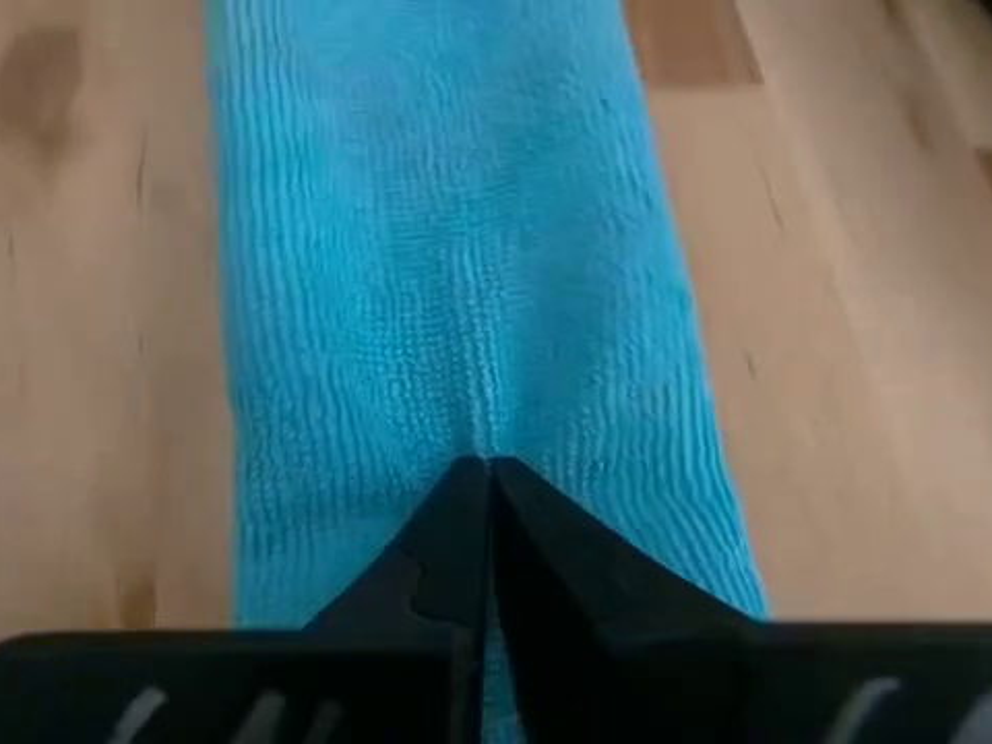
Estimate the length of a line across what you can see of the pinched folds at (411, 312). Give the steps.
Actual size ~ 7.6 cm
Edge pixels: (225, 322), (694, 298)
Size in the image = sqrt((694 - 225)**2 + (322 - 298)**2) = 470 px
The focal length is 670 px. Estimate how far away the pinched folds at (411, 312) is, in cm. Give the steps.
Depth = focal length * actual size / size in the image = 670 * 7.6 / 470 = 10.8 cm
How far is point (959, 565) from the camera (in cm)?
11.0
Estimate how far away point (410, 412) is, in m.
0.10
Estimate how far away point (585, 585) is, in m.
0.07
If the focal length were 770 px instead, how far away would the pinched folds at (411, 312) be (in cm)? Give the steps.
Depth = focal length * actual size / size in the image = 770 * 7.6 / 470 = 12.5 cm
